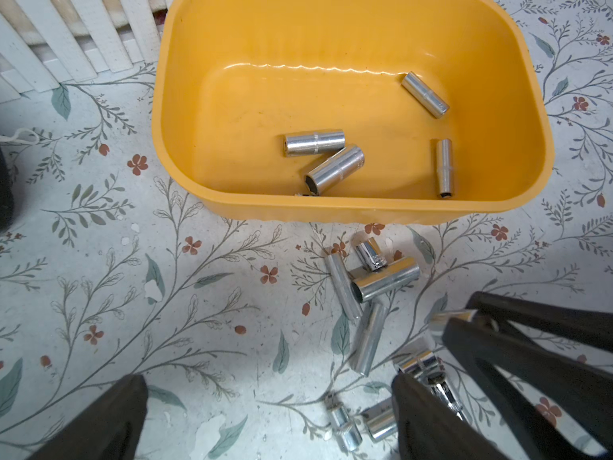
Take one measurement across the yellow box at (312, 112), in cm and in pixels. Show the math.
Real span ≈ 24.9 cm
Opposite edges: (153, 112), (545, 112)
Apparent span = 545 - 153 = 392 px
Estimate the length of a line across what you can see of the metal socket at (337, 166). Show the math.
Real span ≈ 5.0 cm
Opposite edges: (308, 187), (361, 151)
Apparent span = sqrt((361 - 308)^2 + (187 - 151)^2) = 64 px
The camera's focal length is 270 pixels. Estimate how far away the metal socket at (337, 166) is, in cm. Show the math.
Depth = focal length * real span / apparent span = 270 * 5.0 / 64 = 21.1 cm
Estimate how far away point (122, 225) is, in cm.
20.5
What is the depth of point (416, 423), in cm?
8.2
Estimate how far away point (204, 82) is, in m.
0.233
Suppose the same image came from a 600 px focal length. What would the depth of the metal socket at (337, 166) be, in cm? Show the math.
Depth = focal length * real span / apparent span = 600 * 5.0 / 64 = 46.9 cm
